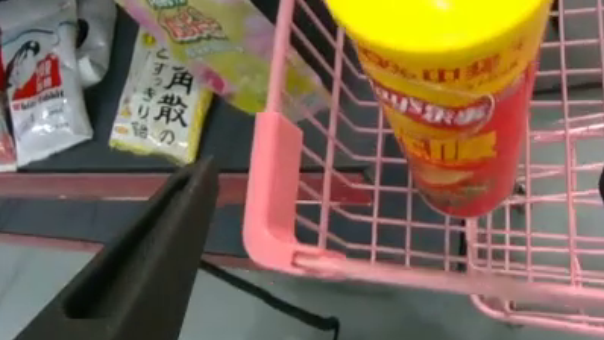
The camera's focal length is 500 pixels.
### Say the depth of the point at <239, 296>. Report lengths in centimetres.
108.7 centimetres

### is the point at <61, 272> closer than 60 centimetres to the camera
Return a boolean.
false

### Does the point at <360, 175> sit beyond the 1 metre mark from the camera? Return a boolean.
false

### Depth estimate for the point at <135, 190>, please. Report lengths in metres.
0.647 metres

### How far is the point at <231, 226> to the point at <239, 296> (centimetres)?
16.8 centimetres

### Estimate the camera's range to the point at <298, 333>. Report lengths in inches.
39.5 inches

